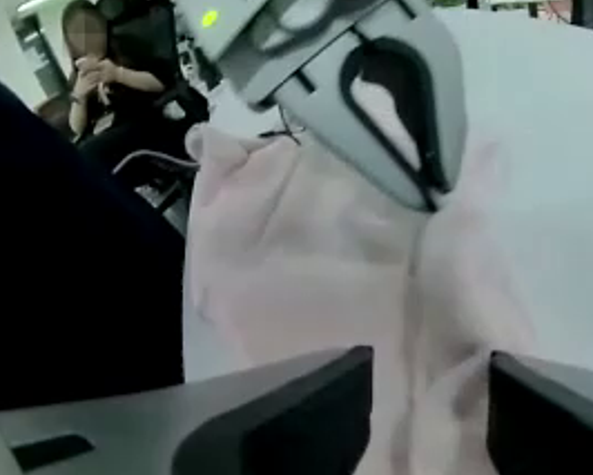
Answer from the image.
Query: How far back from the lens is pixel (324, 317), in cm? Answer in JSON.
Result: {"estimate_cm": 22.0}
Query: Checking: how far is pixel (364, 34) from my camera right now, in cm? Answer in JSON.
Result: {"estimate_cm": 14.4}
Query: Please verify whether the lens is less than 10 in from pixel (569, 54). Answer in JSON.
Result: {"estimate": false}
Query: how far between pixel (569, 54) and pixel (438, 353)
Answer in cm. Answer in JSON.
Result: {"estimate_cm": 48.1}
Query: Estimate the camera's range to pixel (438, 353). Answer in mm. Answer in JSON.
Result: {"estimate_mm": 167}
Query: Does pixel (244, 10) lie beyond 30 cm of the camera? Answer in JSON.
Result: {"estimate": false}
